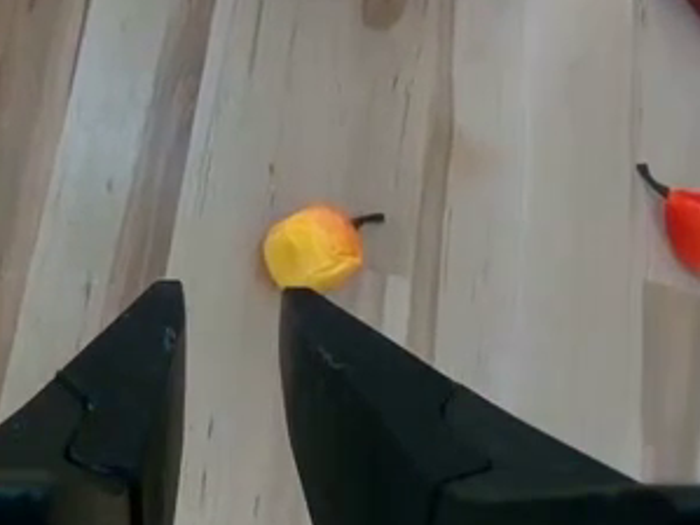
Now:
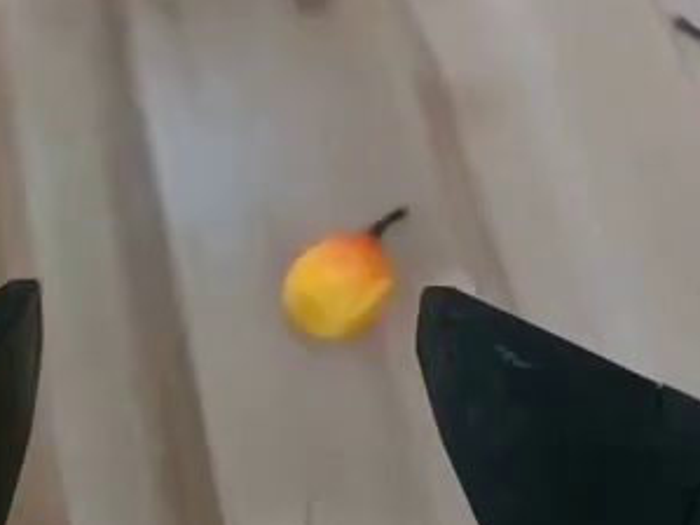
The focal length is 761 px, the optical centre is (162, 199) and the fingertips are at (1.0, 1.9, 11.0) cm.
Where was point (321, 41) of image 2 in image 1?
[372, 52]
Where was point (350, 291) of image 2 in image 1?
[324, 256]
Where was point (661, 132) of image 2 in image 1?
[594, 242]
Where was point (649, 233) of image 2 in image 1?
[555, 313]
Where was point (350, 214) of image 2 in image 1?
[341, 200]
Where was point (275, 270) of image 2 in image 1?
[265, 218]
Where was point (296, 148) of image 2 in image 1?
[319, 129]
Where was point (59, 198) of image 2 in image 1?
[109, 79]
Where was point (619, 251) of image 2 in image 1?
[527, 316]
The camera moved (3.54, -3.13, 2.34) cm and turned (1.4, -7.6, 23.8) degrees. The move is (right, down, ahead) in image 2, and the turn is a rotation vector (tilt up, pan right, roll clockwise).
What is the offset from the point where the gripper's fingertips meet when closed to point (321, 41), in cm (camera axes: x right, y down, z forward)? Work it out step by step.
In image 1: (372, 52)
Lens distortion: small
Without the rotation = (372, 52) rotated by (-1.4, 7.6, -23.8) degrees = (403, -31)
Disparity in x = 403 - 321 = 82 px
Pixels from centre = 403 - 162 = 241 px
Depth = (focal length * move right - pixels from centre * move ahead) / disparity = (761 * 3.54 - 241 * 2.34) / 82 = (2693.94 - 563.94) / 82 = 2130 / 82 = 26.0 cm
Right of the camera = (x - centre x) * depth / focal length = (321 - 162) * 26.0 / 761 = 5.4 cm
Down from the camera = (y - centre y) * depth / focal length = (41 - 199) * 26.0 / 761 = -5.4 cm
Offset = (right, down, depth) - fingertips = (5.4, -5.4, 26.0) - (1.0, 1.9, 11.0) = (4.4, -7.3, 15.0) cm
Would closing now pinch that exact spot? no
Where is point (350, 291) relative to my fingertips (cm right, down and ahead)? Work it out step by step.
In image 1: (324, 256)
Lens distortion: small
Without the rotation = (324, 256) rotated by (-1.4, 7.6, -23.8) degrees = (444, 182)
Disparity in y = 182 - 291 = -109 px
Pixels from centre = 182 - 199 = -17 px
Depth = (focal length * move down - pixels from centre * move ahead) / disparity = (761 * (-3.13) - (-17) * 2.34) / (-109) = (-2381.93 - (-39.78)) / (-109) = -2342.15 / (-109) = 21.5 cm
Right of the camera = (x - centre x) * depth / focal length = (350 - 162) * 21.5 / 761 = 5.3 cm
Down from the camera = (y - centre y) * depth / focal length = (291 - 199) * 21.5 / 761 = 2.6 cm
Offset = (right, down, depth) - fingertips = (5.3, 2.6, 21.5) - (1.0, 1.9, 11.0) = (4.3, 0.7, 10.5) cm
Would closing now pinch that exact spot? no
